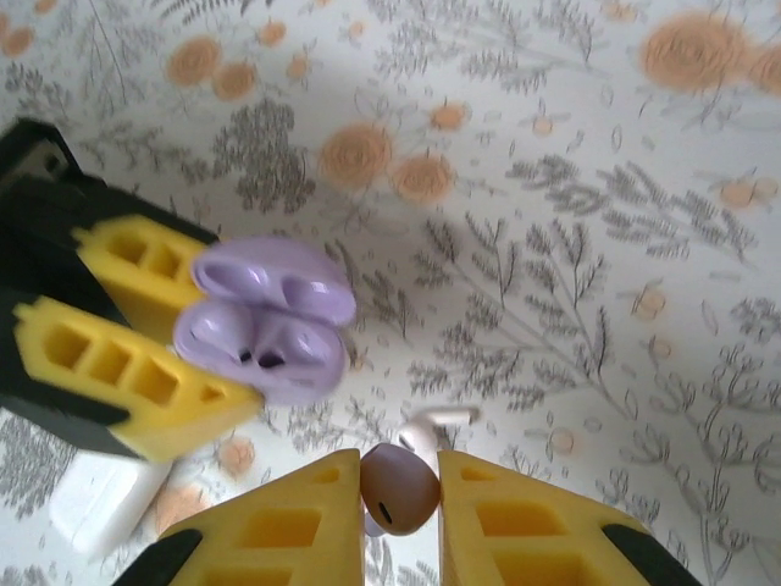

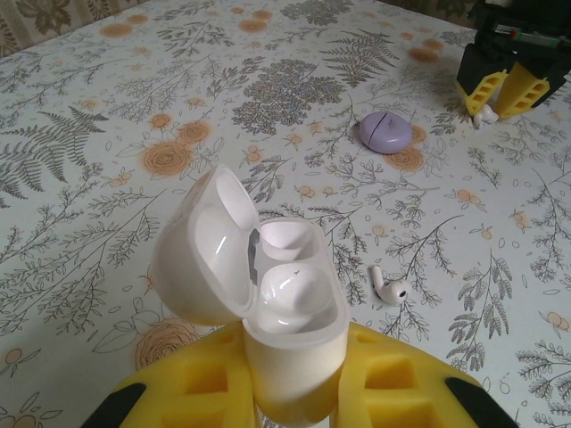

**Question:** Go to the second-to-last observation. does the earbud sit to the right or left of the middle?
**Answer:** left

